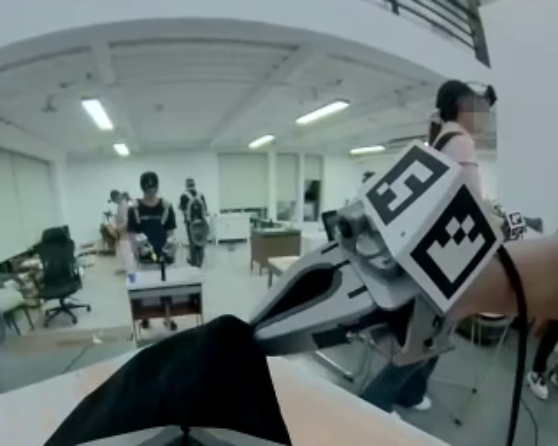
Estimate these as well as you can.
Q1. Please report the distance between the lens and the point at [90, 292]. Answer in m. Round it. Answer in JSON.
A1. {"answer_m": 3.3}

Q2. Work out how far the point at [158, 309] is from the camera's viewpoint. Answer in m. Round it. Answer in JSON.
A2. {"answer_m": 1.9}

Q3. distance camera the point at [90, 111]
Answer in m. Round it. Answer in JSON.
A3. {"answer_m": 2.7}

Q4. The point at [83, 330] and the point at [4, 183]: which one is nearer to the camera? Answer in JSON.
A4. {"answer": "point at [83, 330]"}

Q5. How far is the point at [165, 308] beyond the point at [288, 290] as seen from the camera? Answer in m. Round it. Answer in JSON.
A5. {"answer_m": 1.8}

